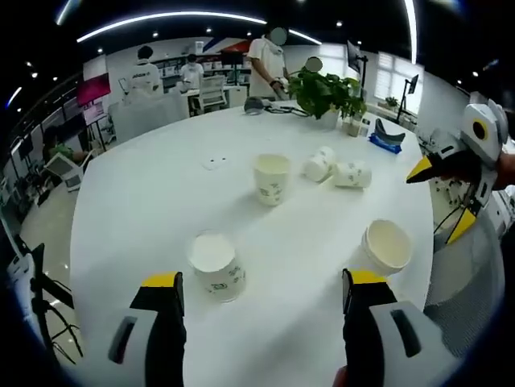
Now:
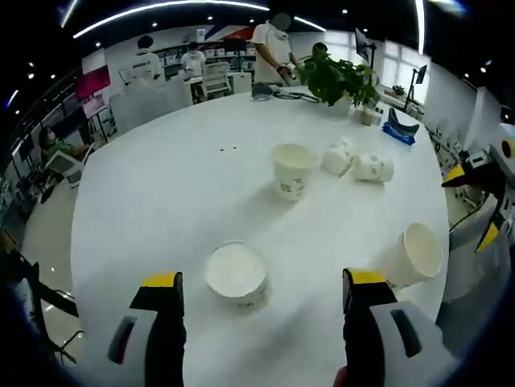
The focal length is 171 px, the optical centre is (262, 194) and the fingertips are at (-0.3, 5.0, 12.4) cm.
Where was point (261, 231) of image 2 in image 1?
[240, 231]
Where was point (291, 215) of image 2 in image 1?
[269, 218]
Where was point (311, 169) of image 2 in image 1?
[287, 175]
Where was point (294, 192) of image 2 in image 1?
[272, 196]
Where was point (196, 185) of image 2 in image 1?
[187, 190]
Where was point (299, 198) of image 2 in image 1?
[278, 203]
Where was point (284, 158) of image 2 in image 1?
[261, 165]
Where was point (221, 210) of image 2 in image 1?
[207, 213]
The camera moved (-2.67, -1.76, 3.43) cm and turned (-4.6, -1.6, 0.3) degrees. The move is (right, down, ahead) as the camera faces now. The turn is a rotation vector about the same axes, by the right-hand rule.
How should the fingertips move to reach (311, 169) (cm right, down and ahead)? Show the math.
Match in image 1: (287, 175)
Lens distortion: too large to triangulate
Depth ≈ 24.9 cm
Right of the camera ≈ 7.5 cm
Down from the camera ≈ -3.7 cm
From the fingertips = (right, down, depth) - fingertips = (7.5, -3.7, 24.9) - (-0.3, 5.0, 12.4) = (7.8, -8.7, 12.5) cm
Would the fingertips close on that exact spot? no
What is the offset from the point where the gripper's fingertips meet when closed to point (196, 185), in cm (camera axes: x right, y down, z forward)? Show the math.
Match in image 1: (187, 190)
Lens distortion: small
With the camera's turn undone = (187, 190) rotated by (4.6, 1.6, -0.3) degrees = (192, 177)
Disparity in y = 177 - 185 = -8 px, too small to triangulate
Depth ≈ 33.6 cm
Right of the camera ≈ -13.6 cm
Down from the camera ≈ -1.9 cm
From the fingertips = (right, down, depth) - fingertips = (-13.6, -1.9, 33.6) - (-0.3, 5.0, 12.4) = (-13.3, -6.9, 21.2) cm
Would the fingertips close on that exact spot? no
